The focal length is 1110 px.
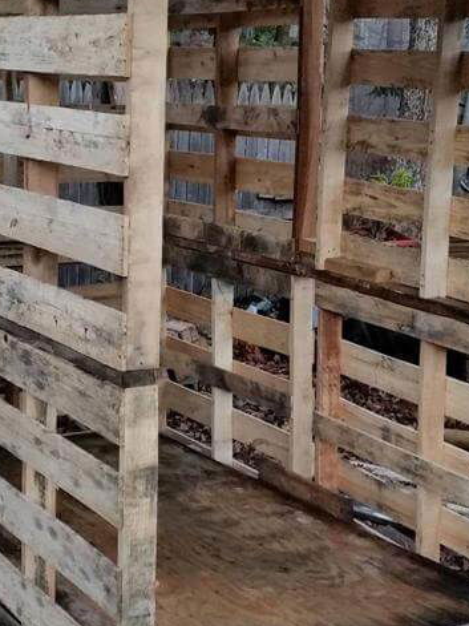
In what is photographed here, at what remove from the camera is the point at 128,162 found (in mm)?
3406

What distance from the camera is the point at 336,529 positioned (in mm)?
5595

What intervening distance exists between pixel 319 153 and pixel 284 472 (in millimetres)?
1752

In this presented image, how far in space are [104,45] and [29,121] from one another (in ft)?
2.18

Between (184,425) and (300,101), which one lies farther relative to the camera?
(184,425)

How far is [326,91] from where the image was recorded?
17.8 ft

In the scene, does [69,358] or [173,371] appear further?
[173,371]

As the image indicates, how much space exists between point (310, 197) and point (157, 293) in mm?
2282

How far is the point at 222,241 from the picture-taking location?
20.8ft

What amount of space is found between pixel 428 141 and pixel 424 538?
184cm

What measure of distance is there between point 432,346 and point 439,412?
0.32 meters

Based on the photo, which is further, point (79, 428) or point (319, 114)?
point (79, 428)

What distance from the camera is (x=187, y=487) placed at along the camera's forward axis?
6.15m

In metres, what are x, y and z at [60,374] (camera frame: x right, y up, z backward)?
(-0.62, -0.22, -3.98)

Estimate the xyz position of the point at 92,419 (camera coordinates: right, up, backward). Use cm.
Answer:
(-48, -36, -377)

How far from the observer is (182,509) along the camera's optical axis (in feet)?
19.1

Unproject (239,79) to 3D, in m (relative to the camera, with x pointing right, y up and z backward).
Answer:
(0.03, 1.32, -6.22)

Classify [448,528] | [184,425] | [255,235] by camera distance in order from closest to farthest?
[448,528], [255,235], [184,425]

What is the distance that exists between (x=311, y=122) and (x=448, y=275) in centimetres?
112

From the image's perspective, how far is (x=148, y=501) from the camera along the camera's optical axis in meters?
3.66

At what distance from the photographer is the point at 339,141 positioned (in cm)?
550

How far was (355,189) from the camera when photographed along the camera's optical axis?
562cm

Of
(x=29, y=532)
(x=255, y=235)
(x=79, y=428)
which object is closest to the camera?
(x=29, y=532)
